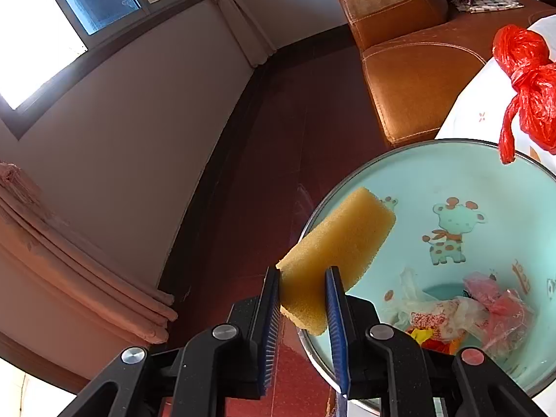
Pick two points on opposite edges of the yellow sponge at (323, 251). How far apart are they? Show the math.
True size: about 3.2 cm
Endpoints: (303, 238), (360, 277)
Apparent size = sqrt((360 - 303)^2 + (277 - 238)^2) = 69 px
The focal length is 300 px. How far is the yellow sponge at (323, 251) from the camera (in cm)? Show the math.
Distance = focal length * true size / apparent size = 300 * 3.2 / 69 = 13.9 cm
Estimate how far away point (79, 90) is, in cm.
83.7
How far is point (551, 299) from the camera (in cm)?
17.3
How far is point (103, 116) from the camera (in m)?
0.944
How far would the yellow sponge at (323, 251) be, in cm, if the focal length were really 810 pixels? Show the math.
Distance = focal length * true size / apparent size = 810 * 3.2 / 69 = 37.6 cm
